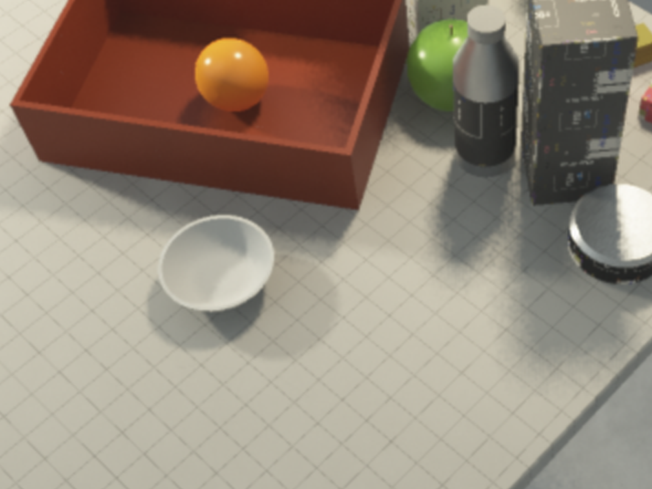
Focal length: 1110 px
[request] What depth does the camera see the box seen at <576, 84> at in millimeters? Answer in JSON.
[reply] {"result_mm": 833}
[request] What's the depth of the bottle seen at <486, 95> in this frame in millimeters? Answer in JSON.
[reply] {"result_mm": 894}
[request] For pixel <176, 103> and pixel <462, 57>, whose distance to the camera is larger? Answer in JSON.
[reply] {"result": "pixel <176, 103>"}
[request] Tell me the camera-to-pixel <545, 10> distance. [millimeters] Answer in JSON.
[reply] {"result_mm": 820}
